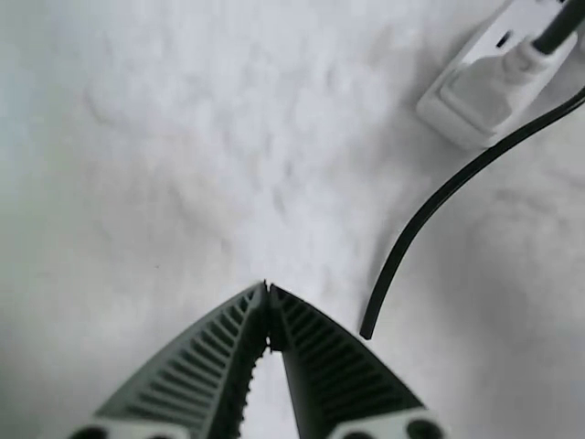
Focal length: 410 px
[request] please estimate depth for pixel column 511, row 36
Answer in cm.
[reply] 13.8
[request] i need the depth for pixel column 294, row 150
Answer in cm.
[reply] 16.4
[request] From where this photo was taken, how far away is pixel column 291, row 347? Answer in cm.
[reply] 10.0
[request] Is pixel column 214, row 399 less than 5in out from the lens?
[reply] yes
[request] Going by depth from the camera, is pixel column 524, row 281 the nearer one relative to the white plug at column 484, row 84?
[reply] no
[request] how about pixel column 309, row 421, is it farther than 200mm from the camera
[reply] no
